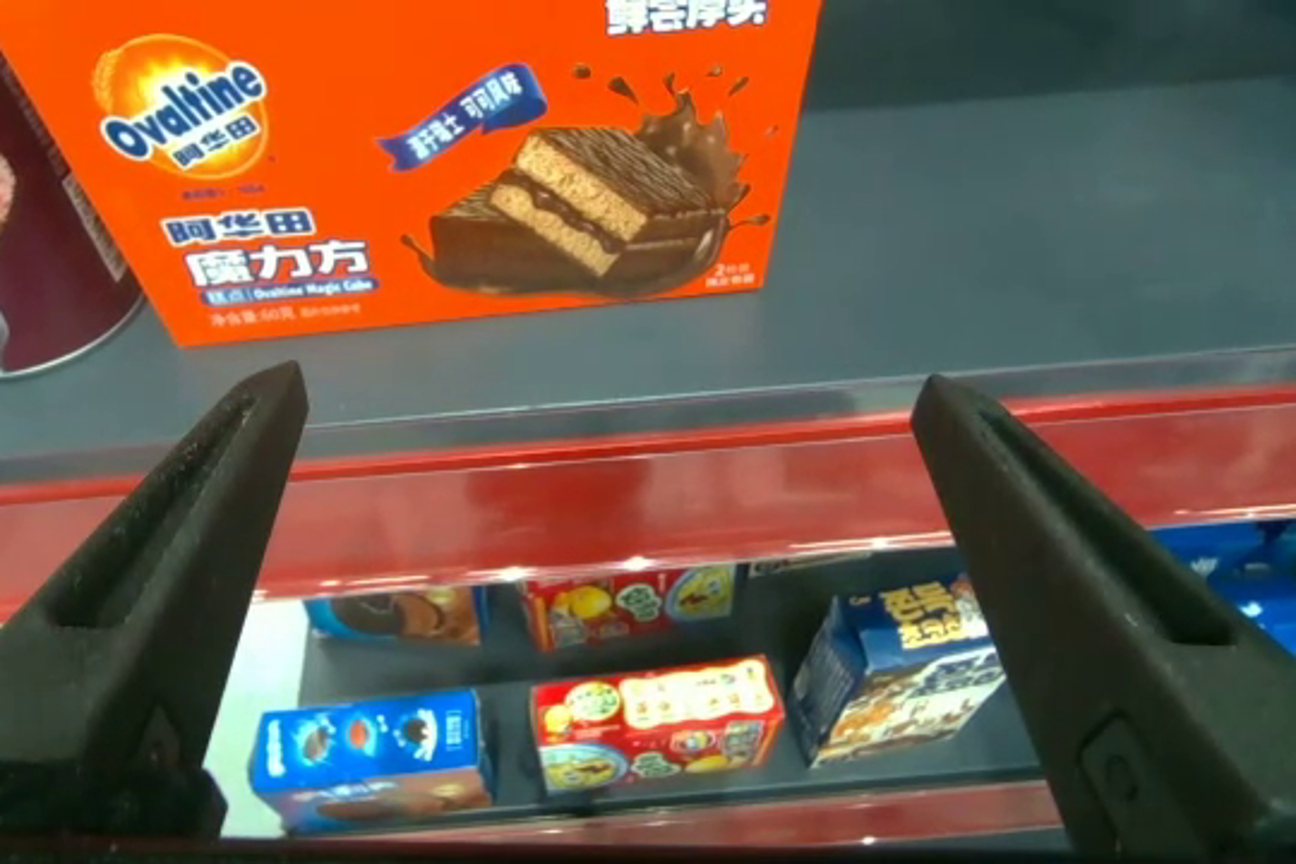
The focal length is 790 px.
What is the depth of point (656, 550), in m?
0.210
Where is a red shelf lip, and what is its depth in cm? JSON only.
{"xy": [1114, 406], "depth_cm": 19.6}
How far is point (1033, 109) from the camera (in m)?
0.279
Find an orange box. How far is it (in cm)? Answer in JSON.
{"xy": [373, 164], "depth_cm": 18.3}
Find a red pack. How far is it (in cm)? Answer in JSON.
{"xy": [656, 723], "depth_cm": 45.2}
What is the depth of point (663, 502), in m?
0.205
